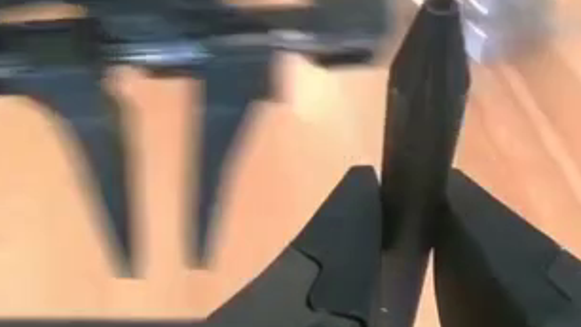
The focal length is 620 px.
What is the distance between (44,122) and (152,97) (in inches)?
3.46

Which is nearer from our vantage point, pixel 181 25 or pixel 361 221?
pixel 361 221

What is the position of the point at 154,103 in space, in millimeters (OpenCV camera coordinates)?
(-111, -50, 516)

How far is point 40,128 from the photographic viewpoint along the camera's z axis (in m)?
0.51

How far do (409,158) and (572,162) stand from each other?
38.3cm

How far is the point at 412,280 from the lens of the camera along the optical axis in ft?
0.33

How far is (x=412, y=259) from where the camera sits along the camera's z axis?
9.7 centimetres

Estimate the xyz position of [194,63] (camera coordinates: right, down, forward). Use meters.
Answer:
(-0.034, -0.036, 0.224)

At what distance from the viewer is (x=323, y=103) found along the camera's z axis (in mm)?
494

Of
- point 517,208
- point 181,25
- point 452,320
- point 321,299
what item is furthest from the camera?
point 517,208

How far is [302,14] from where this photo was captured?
23.0 centimetres

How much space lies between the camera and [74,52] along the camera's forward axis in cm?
22.3

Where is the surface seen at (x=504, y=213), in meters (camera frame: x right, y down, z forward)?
(0.030, 0.007, 0.084)

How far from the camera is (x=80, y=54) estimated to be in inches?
8.75

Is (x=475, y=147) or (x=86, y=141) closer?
(x=86, y=141)

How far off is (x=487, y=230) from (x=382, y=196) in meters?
0.02

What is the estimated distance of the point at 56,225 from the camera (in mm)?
447

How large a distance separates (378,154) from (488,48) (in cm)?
14.2

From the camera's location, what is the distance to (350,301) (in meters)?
0.06

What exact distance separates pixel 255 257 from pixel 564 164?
22.7 centimetres

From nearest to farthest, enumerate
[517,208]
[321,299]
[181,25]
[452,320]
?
[321,299] → [452,320] → [181,25] → [517,208]

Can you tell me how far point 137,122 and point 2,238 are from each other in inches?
5.02

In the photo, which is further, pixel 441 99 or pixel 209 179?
pixel 209 179
